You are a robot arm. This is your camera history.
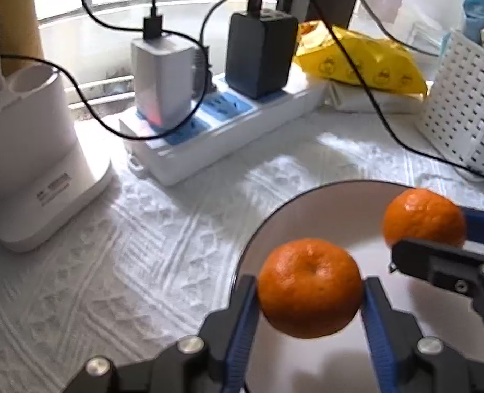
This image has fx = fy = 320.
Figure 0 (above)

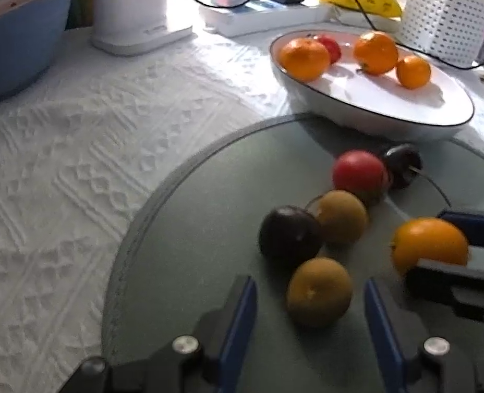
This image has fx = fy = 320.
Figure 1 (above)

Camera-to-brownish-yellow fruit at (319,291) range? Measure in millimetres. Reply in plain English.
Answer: 111 millimeters or so.
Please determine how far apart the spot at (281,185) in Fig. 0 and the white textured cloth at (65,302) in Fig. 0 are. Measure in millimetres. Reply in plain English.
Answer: That's roughly 158 millimeters.
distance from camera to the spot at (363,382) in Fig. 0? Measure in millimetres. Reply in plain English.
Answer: About 122 millimeters.
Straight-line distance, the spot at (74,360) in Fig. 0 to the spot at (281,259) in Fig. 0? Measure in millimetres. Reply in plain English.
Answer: Approximately 119 millimeters.
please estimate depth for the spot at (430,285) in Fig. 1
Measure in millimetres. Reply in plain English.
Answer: I'd estimate 104 millimeters.
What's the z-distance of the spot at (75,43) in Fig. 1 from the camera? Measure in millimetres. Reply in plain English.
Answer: Depth: 303 millimeters.
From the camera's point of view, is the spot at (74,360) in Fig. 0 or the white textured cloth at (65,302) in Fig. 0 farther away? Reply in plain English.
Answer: The white textured cloth at (65,302) in Fig. 0, by depth.
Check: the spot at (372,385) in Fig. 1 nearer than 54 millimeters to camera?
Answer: No.
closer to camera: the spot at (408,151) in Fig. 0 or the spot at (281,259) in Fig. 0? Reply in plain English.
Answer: The spot at (281,259) in Fig. 0.
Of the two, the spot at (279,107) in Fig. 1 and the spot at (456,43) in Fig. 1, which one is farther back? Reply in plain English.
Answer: The spot at (456,43) in Fig. 1, it's more distant.
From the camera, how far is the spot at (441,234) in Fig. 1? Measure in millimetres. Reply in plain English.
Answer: It's 113 millimeters away.
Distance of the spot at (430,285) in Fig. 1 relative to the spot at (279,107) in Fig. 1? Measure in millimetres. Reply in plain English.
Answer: Straight line: 169 millimeters.
